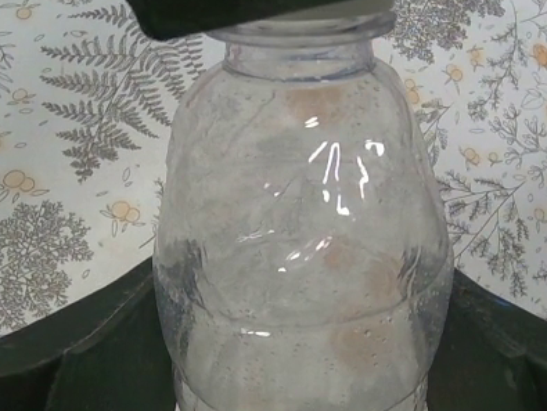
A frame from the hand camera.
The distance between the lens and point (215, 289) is 8.7 cm.
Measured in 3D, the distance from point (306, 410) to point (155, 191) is 25.3 cm.
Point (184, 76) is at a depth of 35.4 cm.
